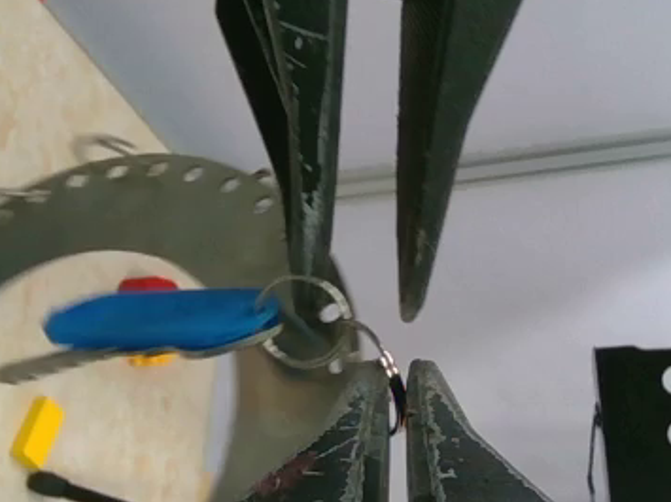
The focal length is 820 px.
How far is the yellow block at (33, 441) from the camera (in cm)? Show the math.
Physical span ≈ 5.1 cm
Endpoints: (22, 464), (53, 401)
Span in pixels = √((53 - 22)² + (464 - 401)²) = 70 px
Depth = focal length × physical span / span in pixels = 820 × 5.1 / 70 = 59.7 cm
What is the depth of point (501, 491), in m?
0.09
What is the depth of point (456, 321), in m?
0.92
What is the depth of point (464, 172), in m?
0.98
